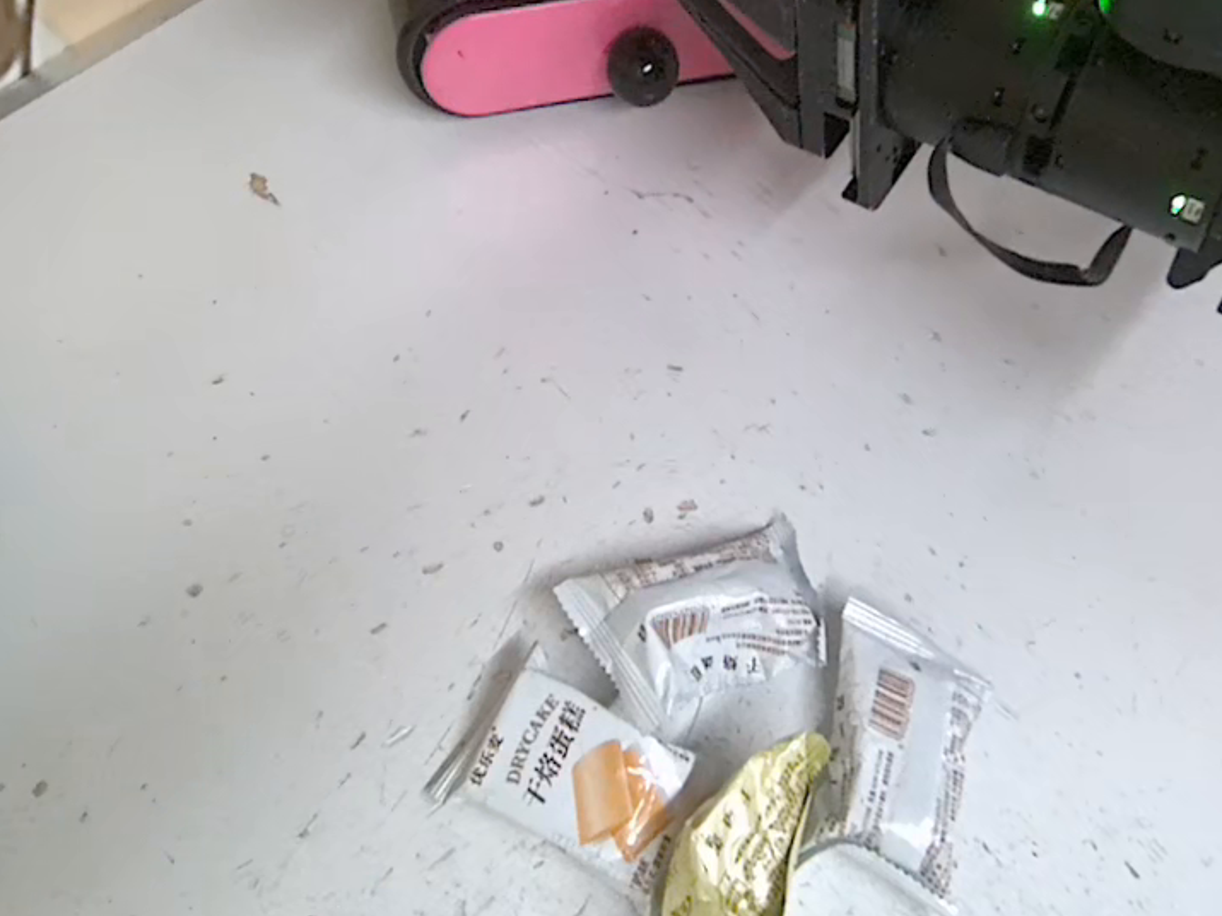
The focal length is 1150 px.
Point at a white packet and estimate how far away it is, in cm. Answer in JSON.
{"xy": [906, 699], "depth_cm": 36.2}
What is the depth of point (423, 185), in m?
0.483
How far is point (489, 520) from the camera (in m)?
0.407
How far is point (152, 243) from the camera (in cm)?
46.2
